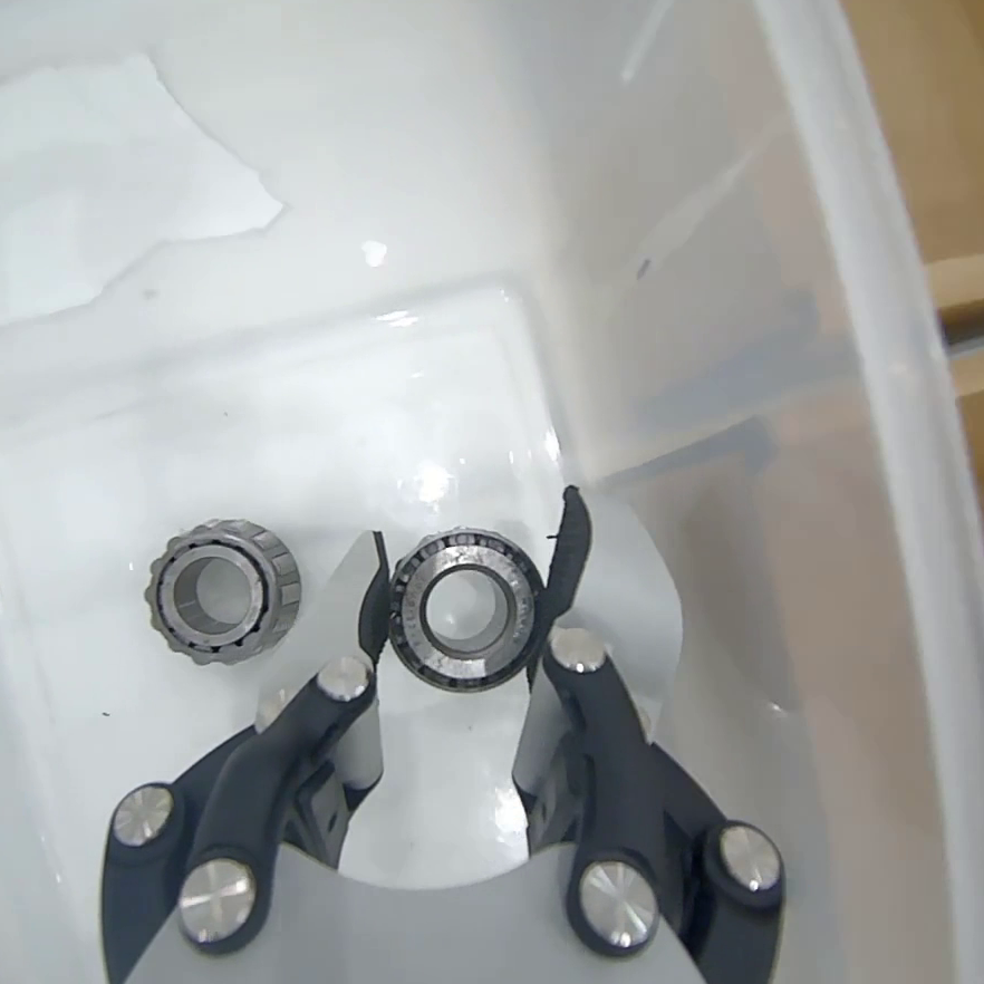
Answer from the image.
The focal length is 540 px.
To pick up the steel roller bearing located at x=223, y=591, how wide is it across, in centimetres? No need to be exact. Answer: 4 centimetres
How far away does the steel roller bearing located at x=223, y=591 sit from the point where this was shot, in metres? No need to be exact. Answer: 0.14 metres
